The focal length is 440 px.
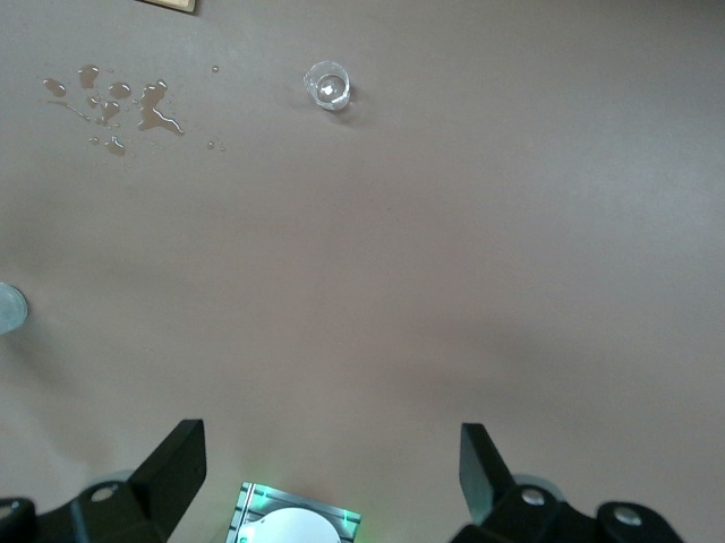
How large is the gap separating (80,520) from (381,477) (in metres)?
0.642

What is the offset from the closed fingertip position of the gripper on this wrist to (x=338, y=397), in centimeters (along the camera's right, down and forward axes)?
(-3.0, 12.4, 48.3)

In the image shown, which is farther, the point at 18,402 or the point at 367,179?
the point at 18,402

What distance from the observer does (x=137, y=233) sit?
0.601 m

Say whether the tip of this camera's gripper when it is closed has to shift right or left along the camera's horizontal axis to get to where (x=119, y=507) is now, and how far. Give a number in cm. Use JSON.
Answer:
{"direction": "left", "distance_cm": 4.6}

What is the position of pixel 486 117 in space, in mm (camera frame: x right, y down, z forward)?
(153, -198, 551)

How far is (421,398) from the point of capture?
25.32 inches

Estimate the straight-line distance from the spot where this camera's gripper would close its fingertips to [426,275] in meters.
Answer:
0.450

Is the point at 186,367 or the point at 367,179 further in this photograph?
the point at 186,367

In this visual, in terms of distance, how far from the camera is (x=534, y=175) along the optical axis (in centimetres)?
56.5

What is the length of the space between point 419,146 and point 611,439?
0.512 m

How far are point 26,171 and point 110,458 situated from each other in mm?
444

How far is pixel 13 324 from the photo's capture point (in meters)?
0.610

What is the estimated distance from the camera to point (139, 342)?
0.637 metres

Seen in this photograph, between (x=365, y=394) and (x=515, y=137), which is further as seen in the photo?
(x=365, y=394)

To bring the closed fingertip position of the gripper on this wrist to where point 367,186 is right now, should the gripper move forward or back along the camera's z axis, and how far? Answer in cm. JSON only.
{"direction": "forward", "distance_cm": 41.2}

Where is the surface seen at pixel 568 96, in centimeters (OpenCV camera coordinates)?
(25.2, -22.1, 54.1)

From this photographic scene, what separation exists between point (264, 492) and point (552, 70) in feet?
2.392

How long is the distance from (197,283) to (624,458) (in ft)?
2.226

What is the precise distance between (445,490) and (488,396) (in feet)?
0.562

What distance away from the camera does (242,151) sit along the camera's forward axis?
571 millimetres

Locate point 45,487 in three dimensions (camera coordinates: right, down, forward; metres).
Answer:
(-0.512, 0.342, 0.696)

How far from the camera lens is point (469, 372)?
0.631 m

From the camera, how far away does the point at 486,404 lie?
0.641m

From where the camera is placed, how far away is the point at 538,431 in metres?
0.647
